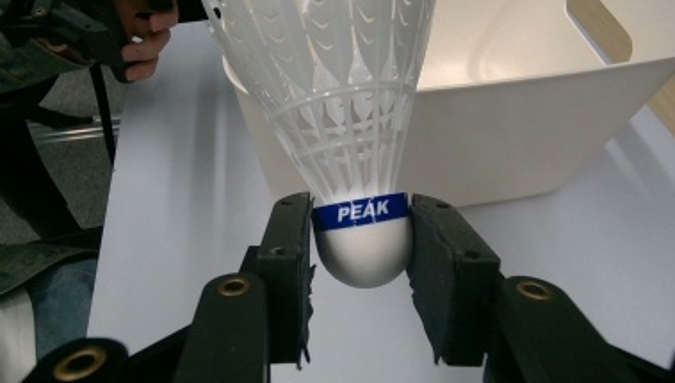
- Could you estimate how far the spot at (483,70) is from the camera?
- ~39.5 cm
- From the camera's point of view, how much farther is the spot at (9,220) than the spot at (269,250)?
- ~98.2 cm
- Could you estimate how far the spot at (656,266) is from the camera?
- ~29.8 cm
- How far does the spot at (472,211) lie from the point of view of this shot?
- ~32.2 cm
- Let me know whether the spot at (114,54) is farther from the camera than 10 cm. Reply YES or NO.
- YES
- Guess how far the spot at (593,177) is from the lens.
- ~34.0 cm
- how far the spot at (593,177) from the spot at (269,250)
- ~35.4 cm
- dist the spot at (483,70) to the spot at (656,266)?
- ~22.3 cm
